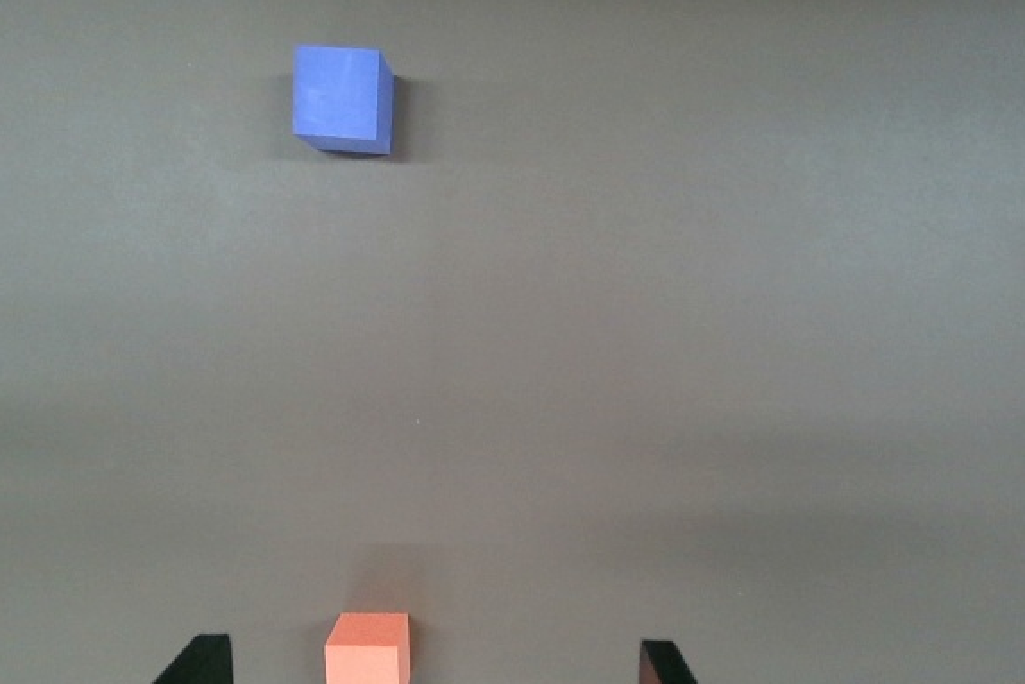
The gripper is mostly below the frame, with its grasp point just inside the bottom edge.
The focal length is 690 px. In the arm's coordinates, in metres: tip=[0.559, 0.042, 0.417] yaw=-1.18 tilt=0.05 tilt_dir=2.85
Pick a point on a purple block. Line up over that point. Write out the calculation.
Purple block: pixel (342, 99)
Going straight down, the gripper lands at: (484, 395)
Error right in the image ≈ -0.096 m
Error up in the image ≈ 0.219 m
Image right, in the arm's axes = (cos(yaw), sin(yaw)) = (cos(-1.18), sin(-1.18)) = (0.381, -0.925)
Image up, in the arm's axes = (-sin(yaw), cos(yaw)) = (0.925, 0.381)
Move = error right × image right + error up × image up = -0.096 × (0.381, -0.925) + 0.219 × (0.925, 0.381) = (0.166, 0.172) m
Goal = tip + move = (0.559, 0.042) + (0.166, 0.172) = (0.725, 0.214) m
Distance to move = √(0.166² + 0.172²) = 0.239 m
Lined up to begin with (within 0.02 m)? 0.239 ≥ 0.02, so no
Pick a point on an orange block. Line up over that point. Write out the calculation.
Orange block: pixel (367, 663)
Going straight down, the gripper lands at: (484, 395)
Error right in the image ≈ -0.095 m
Error up in the image ≈ -0.213 m
Image right, in the arm's axes = (cos(yaw), sin(yaw)) = (cos(-1.18), sin(-1.18)) = (0.381, -0.925)
Image up, in the arm's axes = (-sin(yaw), cos(yaw)) = (0.925, 0.381)
Move = error right × image right + error up × image up = -0.095 × (0.381, -0.925) + (-0.213) × (0.925, 0.381) = (-0.233, 0.007) m
Goal = tip + move = (0.559, 0.042) + (-0.233, 0.007) = (0.326, 0.049) m
Distance to move = √((-0.233)² + 0.007²) = 0.233 m
Lined up to begin with (within 0.02 m)? 0.233 ≥ 0.02, so no
